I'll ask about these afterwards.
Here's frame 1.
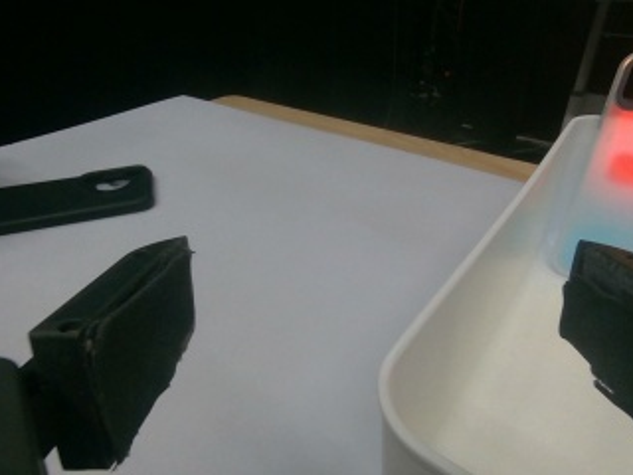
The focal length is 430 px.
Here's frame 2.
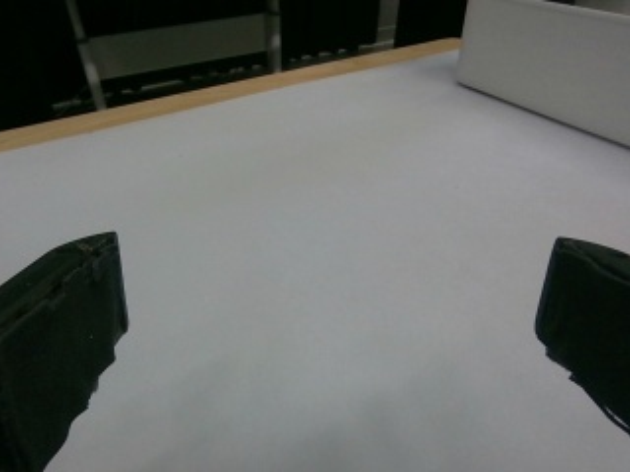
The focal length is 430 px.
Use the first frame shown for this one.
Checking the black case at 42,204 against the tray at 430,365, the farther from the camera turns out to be the black case.
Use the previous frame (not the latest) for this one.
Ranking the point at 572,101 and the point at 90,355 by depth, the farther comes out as the point at 572,101.
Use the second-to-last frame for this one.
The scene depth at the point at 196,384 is two hundred twenty-six millimetres.
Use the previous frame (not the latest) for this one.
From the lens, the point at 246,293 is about two hundred eighty-three millimetres away.
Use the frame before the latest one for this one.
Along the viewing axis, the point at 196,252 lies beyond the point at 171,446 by one hundred twenty-seven millimetres.
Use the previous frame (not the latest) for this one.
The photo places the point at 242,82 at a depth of one thousand six hundred fourteen millimetres.
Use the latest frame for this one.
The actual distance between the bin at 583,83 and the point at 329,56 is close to two thousand two hundred ninety-six millimetres.
